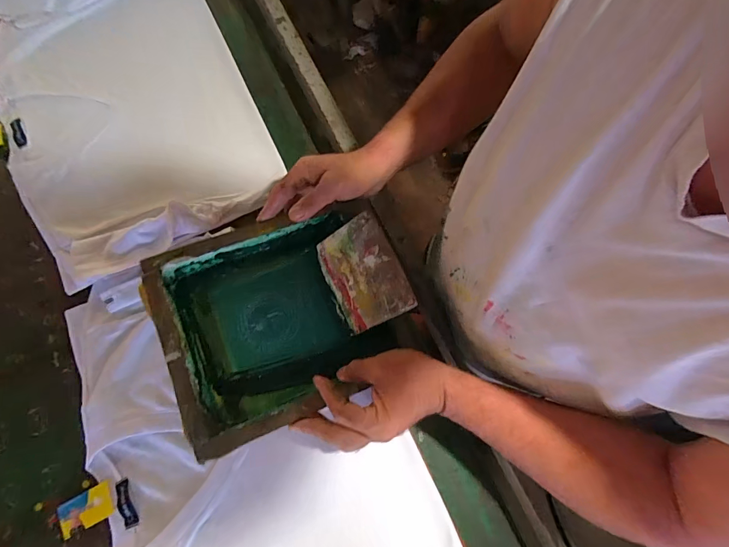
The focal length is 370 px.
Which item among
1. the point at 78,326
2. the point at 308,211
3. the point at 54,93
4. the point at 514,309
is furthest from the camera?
the point at 54,93

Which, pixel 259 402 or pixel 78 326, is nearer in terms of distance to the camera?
pixel 259 402

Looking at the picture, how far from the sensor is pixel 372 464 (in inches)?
18.04

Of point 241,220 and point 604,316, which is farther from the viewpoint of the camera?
point 241,220

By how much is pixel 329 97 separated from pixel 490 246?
1.410 ft

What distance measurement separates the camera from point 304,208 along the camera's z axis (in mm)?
437

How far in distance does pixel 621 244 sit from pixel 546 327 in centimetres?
10.9

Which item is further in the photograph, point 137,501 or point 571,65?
point 137,501

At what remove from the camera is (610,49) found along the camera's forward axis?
0.23 metres

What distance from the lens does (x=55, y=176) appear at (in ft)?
1.83

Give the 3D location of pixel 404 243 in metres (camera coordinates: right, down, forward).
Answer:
(0.059, -0.044, 0.556)

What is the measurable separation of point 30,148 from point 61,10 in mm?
267

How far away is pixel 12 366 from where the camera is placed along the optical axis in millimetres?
492

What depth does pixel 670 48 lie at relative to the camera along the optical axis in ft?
0.67

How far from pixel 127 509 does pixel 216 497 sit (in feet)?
0.34

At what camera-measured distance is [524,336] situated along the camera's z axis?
35.9cm

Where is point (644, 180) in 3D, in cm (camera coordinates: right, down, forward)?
(17.1, -5.7, 22.8)

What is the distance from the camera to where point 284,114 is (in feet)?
1.98

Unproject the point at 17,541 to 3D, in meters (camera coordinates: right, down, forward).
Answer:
(-0.408, 0.315, 0.439)

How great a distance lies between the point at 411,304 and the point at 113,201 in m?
0.47

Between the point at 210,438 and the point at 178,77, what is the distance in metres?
0.57

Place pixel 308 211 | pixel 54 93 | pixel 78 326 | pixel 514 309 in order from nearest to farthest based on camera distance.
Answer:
pixel 514 309 → pixel 308 211 → pixel 78 326 → pixel 54 93

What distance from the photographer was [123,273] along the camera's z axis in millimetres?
504
